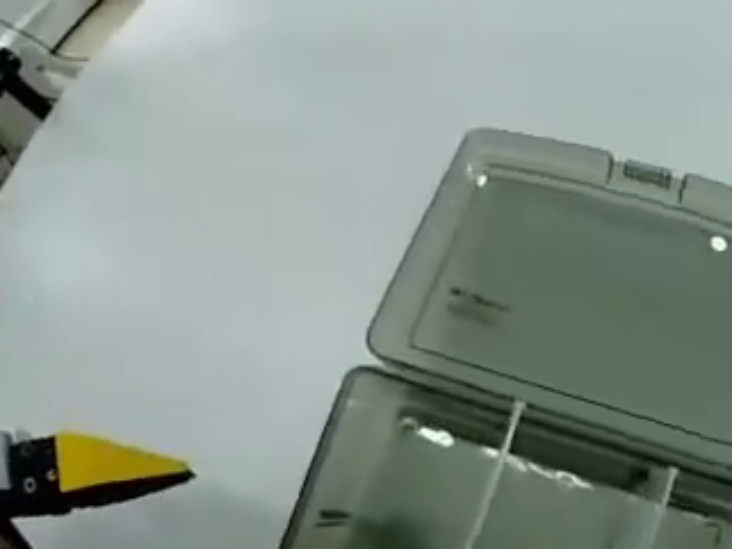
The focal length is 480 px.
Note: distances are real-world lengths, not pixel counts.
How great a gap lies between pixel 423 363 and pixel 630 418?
0.074 metres

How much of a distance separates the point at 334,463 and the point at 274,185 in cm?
18.1

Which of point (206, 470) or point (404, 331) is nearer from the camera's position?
point (404, 331)

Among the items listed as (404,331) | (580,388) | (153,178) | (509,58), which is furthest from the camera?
(153,178)

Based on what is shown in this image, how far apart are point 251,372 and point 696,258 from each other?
0.208 m

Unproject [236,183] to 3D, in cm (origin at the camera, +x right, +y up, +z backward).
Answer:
(-8.5, 6.1, -30.2)

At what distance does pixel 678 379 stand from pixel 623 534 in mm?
63

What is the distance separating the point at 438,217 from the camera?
19.7 centimetres

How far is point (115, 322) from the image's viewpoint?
291 millimetres

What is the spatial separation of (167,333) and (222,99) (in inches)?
7.79

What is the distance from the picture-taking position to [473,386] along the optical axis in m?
0.152

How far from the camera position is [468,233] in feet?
0.635

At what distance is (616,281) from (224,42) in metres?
0.413

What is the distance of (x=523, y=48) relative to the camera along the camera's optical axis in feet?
0.906

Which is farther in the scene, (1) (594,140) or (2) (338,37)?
(2) (338,37)

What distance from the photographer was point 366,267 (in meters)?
0.236

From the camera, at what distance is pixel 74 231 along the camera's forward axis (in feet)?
1.205

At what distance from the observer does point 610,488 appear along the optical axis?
15.1 cm

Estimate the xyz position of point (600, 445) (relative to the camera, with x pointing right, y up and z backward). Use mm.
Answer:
(71, -51, -127)

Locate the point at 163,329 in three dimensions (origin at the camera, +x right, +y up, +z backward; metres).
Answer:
(-0.122, -0.028, -0.269)

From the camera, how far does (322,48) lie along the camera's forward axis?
34.5 cm

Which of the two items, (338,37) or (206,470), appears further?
(338,37)

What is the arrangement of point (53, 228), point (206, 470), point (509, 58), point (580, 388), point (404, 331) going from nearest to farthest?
1. point (580, 388)
2. point (404, 331)
3. point (206, 470)
4. point (509, 58)
5. point (53, 228)
